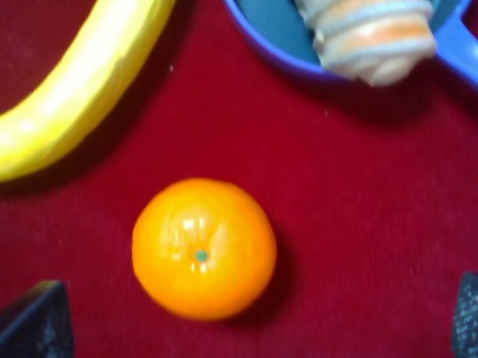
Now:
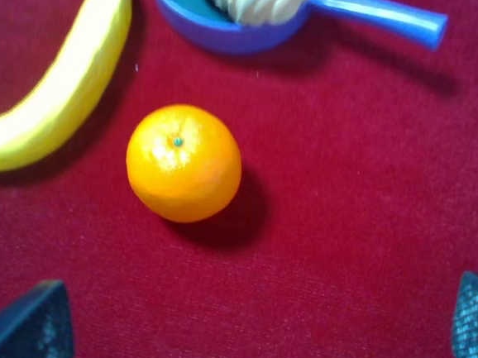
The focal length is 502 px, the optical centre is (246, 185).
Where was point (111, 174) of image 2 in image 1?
[114, 207]
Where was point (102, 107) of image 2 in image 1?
[118, 114]
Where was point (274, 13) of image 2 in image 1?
[375, 77]
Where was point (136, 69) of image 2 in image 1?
[171, 68]
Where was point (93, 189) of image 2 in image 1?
[90, 221]
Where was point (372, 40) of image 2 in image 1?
out of view
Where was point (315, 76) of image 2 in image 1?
[398, 134]
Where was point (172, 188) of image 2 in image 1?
[181, 305]
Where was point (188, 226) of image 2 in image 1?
hidden
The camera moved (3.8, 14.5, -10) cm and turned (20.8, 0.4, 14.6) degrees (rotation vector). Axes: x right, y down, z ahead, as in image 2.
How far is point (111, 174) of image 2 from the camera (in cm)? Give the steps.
Match in image 1: (114, 207)
Lens distortion: small
Corrected for the turn = (114, 207) rotated by (-20.8, -0.4, -14.6) degrees = (132, 438)
Parallax in y = 438 - 174 = 264 px
Pixels from centre = 438 - 185 = 253 px
Depth = (focal length * move down - pixels from centre * move ahead) / parallax = (502 * 14.5 - 253 * (-10)) / 264 = (7279 - (-2530)) / 264 = 9809 / 264 = 37.2 cm
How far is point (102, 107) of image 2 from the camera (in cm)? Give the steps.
Match in image 1: (118, 114)
Lens distortion: small
Corrected for the turn = (118, 114) rotated by (-20.8, -0.4, -14.6) degrees = (120, 333)
Parallax in y = 333 - 107 = 226 px
Pixels from centre = 333 - 185 = 148 px
Depth = (focal length * move down - pixels from centre * move ahead) / parallax = (502 * 14.5 - 148 * (-10)) / 226 = (7279 - (-1480)) / 226 = 8759 / 226 = 38.8 cm
